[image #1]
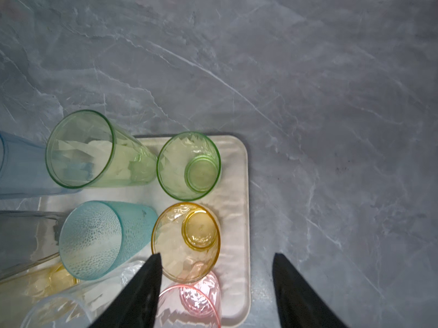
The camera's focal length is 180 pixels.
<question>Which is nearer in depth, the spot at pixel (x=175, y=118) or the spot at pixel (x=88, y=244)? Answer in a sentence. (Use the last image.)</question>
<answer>The spot at pixel (x=88, y=244) is nearer the lens.</answer>
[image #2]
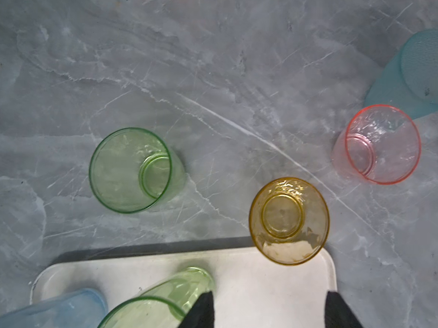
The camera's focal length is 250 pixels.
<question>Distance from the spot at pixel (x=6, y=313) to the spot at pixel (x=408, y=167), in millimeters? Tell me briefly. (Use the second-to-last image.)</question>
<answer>About 562 mm, straight-line.</answer>
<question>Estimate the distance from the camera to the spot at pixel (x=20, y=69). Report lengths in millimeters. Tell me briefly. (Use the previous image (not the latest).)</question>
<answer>410 mm or so.</answer>
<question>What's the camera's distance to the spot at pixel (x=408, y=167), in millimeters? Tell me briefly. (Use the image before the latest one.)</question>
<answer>Depth: 289 mm.</answer>
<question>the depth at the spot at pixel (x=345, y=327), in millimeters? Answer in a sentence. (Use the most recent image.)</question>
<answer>That's 68 mm.</answer>
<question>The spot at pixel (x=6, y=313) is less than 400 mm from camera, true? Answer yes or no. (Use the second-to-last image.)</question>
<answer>Yes</answer>
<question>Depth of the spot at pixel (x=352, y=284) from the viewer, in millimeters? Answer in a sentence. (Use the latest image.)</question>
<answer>The camera is 308 mm from the spot at pixel (x=352, y=284).</answer>
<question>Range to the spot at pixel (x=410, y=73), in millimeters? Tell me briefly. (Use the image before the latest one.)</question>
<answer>Around 311 mm.</answer>
